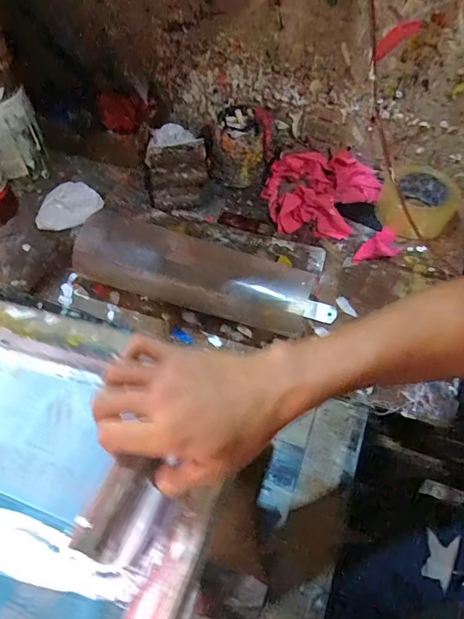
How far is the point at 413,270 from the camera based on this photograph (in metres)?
0.62

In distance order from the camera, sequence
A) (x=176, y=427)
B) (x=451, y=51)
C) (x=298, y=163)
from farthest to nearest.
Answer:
1. (x=298, y=163)
2. (x=451, y=51)
3. (x=176, y=427)

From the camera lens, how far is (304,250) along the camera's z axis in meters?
0.64

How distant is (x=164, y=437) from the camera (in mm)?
289

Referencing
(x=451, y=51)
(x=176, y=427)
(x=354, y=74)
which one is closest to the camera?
(x=176, y=427)

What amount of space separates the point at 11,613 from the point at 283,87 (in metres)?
0.70

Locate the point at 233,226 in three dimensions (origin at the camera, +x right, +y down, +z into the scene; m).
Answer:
(0.003, -0.127, 0.671)

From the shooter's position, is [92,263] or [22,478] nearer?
[22,478]

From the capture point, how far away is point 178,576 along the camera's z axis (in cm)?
32.1

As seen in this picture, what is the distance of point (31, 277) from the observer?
2.045 ft

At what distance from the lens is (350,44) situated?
1.910 ft

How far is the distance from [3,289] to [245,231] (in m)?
0.35

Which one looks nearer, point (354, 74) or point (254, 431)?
point (254, 431)

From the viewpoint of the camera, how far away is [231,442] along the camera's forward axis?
296 millimetres

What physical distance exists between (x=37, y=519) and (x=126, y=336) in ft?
0.60

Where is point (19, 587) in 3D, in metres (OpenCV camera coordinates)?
(-0.175, 0.229, 0.369)

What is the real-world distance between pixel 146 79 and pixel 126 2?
108mm

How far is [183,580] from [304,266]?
42.7cm

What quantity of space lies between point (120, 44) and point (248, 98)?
0.21 meters

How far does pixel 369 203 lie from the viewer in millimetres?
681

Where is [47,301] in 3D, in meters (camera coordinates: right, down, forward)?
(-0.251, -0.011, 0.607)

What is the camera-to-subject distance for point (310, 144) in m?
0.71

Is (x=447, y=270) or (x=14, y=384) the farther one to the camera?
(x=447, y=270)
